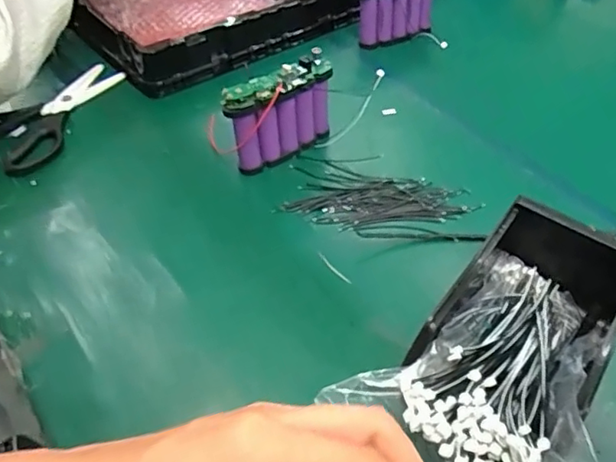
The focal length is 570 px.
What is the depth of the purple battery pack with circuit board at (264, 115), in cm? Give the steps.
Edges: (224, 116), (332, 67)
True span ≈ 11.5 cm
Span in pixels = √((332 − 224)² + (116 − 67)²) = 119 px
Distance from the camera = focal length × true span ÷ span in pixels = 570 × 11.5 ÷ 119 = 55.1 cm
